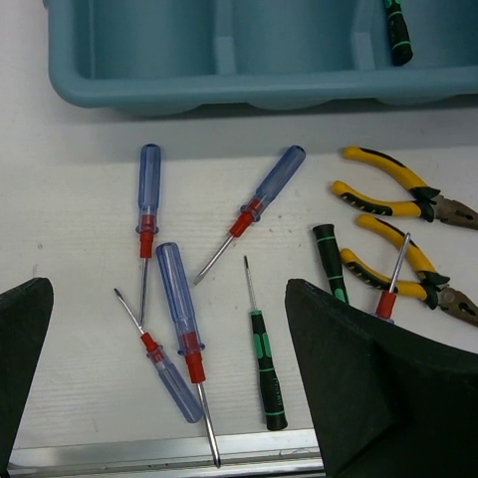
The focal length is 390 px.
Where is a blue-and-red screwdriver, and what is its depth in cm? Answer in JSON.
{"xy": [285, 168], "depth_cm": 35.0}
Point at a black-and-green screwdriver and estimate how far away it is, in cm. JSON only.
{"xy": [270, 385], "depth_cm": 32.1}
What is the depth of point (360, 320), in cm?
9.8
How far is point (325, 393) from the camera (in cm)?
11.0
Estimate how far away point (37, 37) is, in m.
0.376
